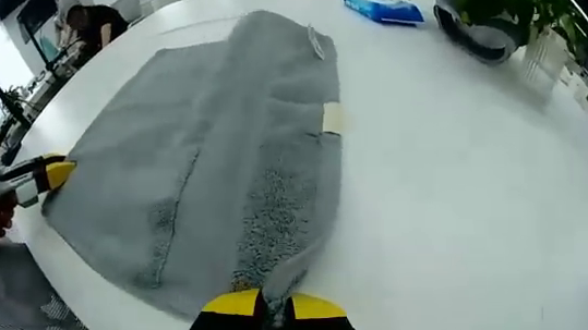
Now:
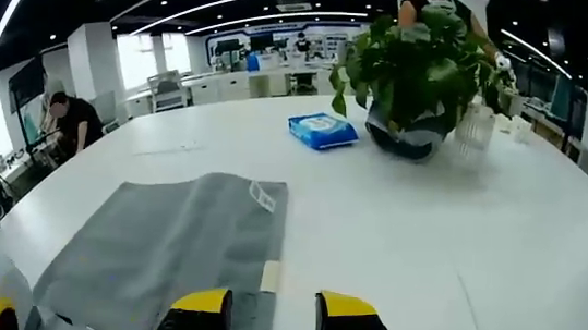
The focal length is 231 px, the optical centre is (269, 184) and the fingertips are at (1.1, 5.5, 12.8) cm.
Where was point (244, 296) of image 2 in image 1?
[304, 136]
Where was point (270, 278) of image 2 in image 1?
[331, 119]
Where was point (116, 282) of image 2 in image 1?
[147, 140]
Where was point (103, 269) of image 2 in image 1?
[132, 133]
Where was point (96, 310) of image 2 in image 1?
[119, 181]
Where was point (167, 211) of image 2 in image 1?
[206, 65]
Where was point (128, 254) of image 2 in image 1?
[162, 109]
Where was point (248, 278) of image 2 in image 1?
[305, 118]
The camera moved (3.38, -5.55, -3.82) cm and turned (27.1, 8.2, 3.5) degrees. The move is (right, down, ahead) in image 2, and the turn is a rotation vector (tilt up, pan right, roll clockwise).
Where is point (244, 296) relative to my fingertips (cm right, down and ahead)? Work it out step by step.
In image 1: (304, 136)
Lens distortion: small
With the camera's turn undone = (304, 136) rotated by (-27.1, -8.2, -3.5) degrees = (271, 246)
Disparity in y = 246 - 296 = -50 px
Pixels from centre = 246 - 184 = 62 px
Depth = (focal length * move down - pixels from centre * move ahead) / disparity = (231 * (-5.55) - 62 * (-3.82)) / (-50) = (-1282.05 - (-236.84)) / (-50) = -1045.21 / (-50) = 20.9 cm
Right of the camera: about -2.4 cm
Down from the camera: about 11.1 cm
From the fingertips = (right, down, depth) - fingertips = (-2.4, 11.1, 20.9) - (1.1, 5.5, 12.8) = (-3.5, 5.6, 8.1) cm
Between the fingers? no
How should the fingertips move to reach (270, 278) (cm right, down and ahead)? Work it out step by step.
In image 1: (331, 119)
Lens distortion: too large to triangulate
Estimated depth: about 22.1 cm
Right of the camera: about 0.1 cm
Down from the camera: about 9.5 cm
From the fingertips = (right, down, depth) - fingertips = (0.1, 9.5, 22.1) - (1.1, 5.5, 12.8) = (-1.0, 4.0, 9.3) cm
Between the fingers? no
